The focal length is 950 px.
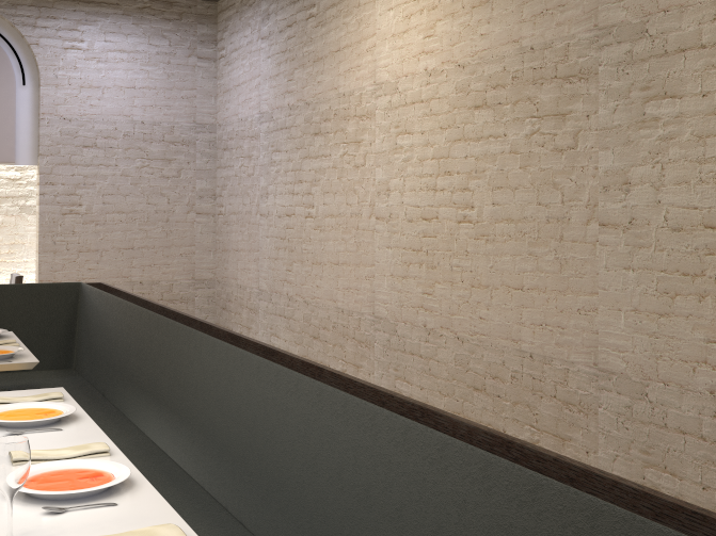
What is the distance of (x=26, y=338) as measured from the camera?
6.05 meters

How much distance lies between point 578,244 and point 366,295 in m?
2.58

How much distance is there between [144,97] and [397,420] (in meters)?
8.70

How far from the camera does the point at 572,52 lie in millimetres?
5082

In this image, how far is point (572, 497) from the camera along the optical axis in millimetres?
1737

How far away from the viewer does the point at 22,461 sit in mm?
2079

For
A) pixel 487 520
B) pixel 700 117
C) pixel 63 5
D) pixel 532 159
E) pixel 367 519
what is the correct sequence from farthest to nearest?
pixel 63 5, pixel 532 159, pixel 700 117, pixel 367 519, pixel 487 520

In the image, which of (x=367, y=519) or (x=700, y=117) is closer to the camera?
(x=367, y=519)

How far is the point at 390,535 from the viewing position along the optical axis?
91.7 inches

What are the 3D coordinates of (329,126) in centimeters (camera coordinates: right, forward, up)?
(-24, 795, 120)

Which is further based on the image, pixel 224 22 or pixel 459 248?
pixel 224 22

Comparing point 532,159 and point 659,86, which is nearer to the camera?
point 659,86

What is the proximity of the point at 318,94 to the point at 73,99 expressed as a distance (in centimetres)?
332

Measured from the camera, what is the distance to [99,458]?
2818 mm

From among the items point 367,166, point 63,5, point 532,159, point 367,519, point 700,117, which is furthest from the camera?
point 63,5

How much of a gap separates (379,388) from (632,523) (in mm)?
1226

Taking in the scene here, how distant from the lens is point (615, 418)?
490cm

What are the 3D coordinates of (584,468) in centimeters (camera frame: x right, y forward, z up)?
(45, 195, -40)

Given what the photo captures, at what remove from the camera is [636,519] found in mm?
1592

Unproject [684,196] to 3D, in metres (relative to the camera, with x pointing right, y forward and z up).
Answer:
(1.52, 4.41, 0.33)

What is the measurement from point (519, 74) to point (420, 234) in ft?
4.95

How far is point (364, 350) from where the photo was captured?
293 inches

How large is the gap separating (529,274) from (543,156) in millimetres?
691
